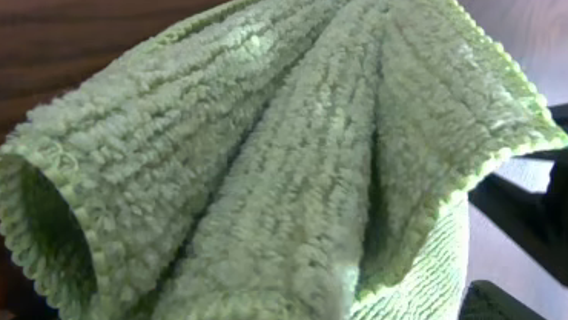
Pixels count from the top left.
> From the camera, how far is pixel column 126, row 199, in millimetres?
71 millimetres
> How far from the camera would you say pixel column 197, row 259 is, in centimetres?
7.5 centimetres
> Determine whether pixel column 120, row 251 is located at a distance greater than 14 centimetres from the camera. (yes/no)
no
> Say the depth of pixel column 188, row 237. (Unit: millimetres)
80 millimetres
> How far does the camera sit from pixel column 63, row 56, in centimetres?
9.4 centimetres
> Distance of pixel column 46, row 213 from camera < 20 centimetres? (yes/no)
yes
